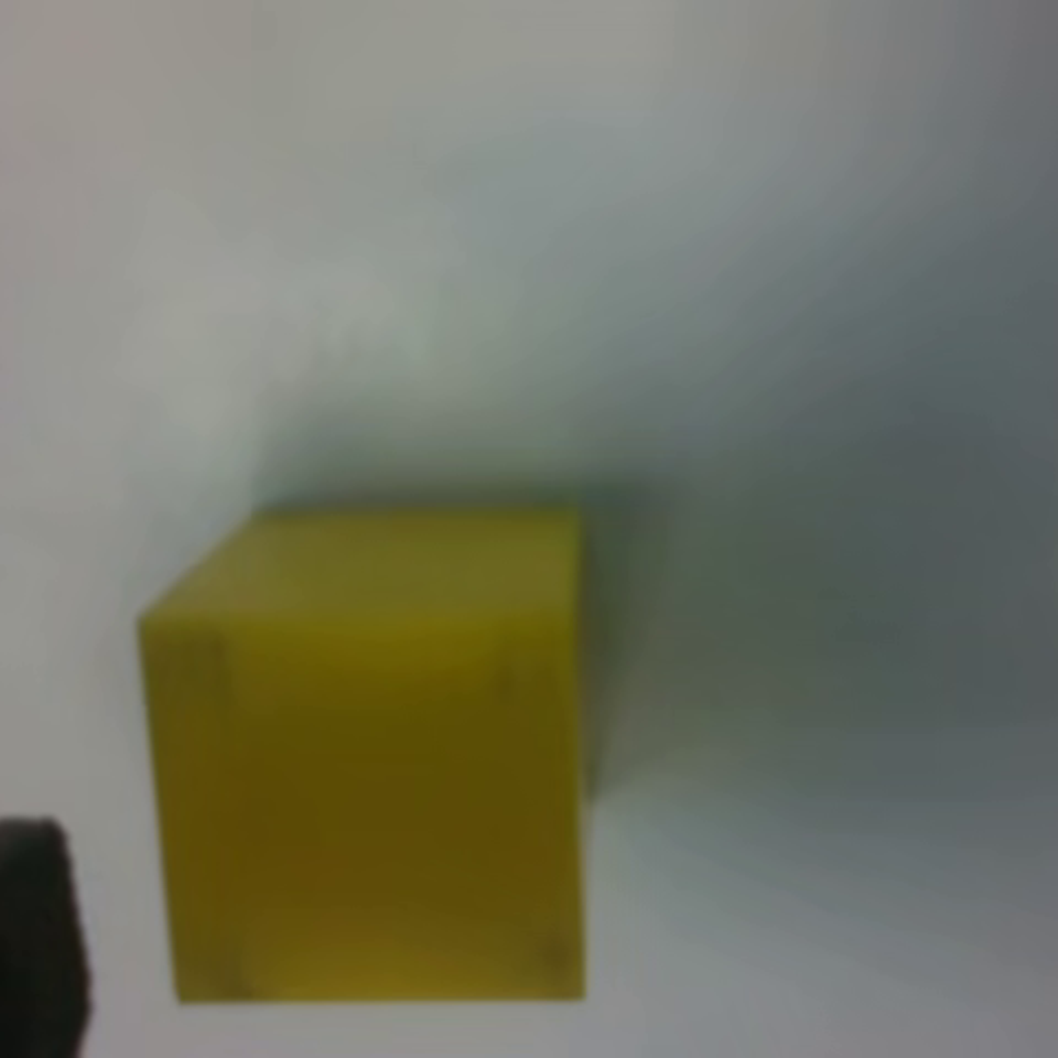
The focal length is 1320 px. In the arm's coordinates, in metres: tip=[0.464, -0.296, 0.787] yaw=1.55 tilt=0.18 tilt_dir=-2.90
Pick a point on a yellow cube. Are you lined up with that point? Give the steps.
Yellow cube: at (369, 759)
Going straight down, the gripper lands at: (580, 861)
Offset right in the picture ≈ -0.019 m
Offset up in the picture ≈ 0.010 m
Picture right, in the arm's axes = (cos(yaw), sin(yaw)) = (cos(1.55), sin(1.55)) = (0.021, 1.000)
Picture up, in the arm's axes = (-sin(yaw), cos(yaw)) = (-1.000, 0.021)
Move = offset right × picture right + offset up × picture up = -0.019 × (0.021, 1.000) + 0.010 × (-1.000, 0.021) = (-0.010, -0.019) m
Target = tip + move = (0.464, -0.296) + (-0.010, -0.019) = (0.454, -0.315) m
Distance to move = √((-0.010)² + (-0.019)²) = 0.021 m
Lined up (within 0.02 m)? 0.021 ≥ 0.02, so no
